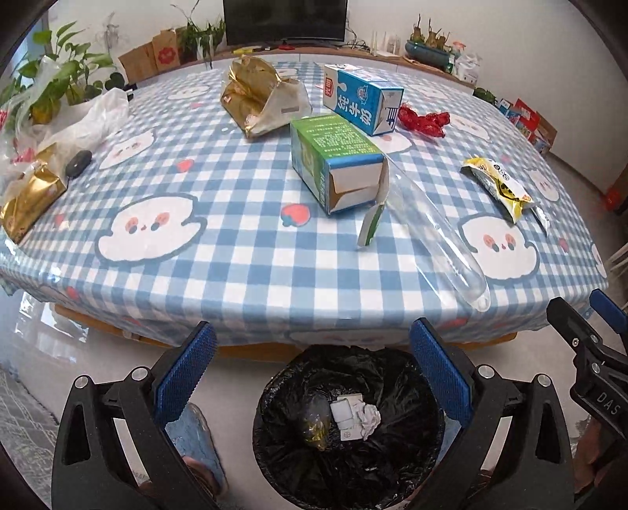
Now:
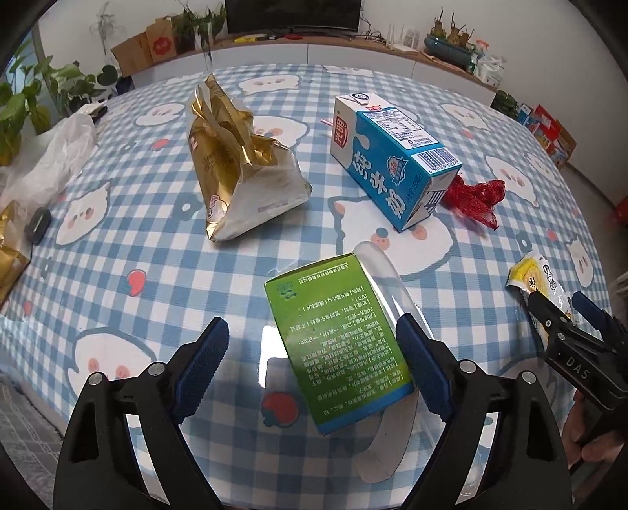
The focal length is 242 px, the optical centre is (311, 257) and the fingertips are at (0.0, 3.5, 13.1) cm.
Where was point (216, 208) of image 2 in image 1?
[251, 118]
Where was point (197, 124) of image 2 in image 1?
[230, 88]
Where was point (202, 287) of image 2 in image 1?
[239, 159]
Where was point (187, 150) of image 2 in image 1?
[219, 106]
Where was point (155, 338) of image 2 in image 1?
[198, 189]
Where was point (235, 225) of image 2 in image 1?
[265, 122]
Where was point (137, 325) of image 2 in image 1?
[183, 186]
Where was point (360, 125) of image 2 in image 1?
[340, 78]
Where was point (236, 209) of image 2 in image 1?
[268, 109]
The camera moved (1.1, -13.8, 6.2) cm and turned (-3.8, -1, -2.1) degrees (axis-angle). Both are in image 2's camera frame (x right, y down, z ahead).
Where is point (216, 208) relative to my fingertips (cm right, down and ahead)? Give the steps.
In image 1: (251, 118)
Lens distortion: too large to triangulate
Depth ≈ 16.3 cm
Right of the camera ≈ -6.9 cm
Down from the camera ≈ -3.6 cm
Offset = (right, down, depth) - fingertips = (-6.9, -3.6, 16.3) - (0.0, 3.5, 13.1) = (-6.9, -7.1, 3.2) cm
If I closed now, would that point be between the fingertips? no
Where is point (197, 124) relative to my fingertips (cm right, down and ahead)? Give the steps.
In image 1: (230, 88)
Lens distortion: too large to triangulate
Depth ≈ 20.3 cm
Right of the camera ≈ -11.8 cm
Down from the camera ≈ -13.8 cm
Offset = (right, down, depth) - fingertips = (-11.8, -13.8, 20.3) - (0.0, 3.5, 13.1) = (-11.8, -17.3, 7.2) cm
If I closed now, would that point be between the fingertips? no
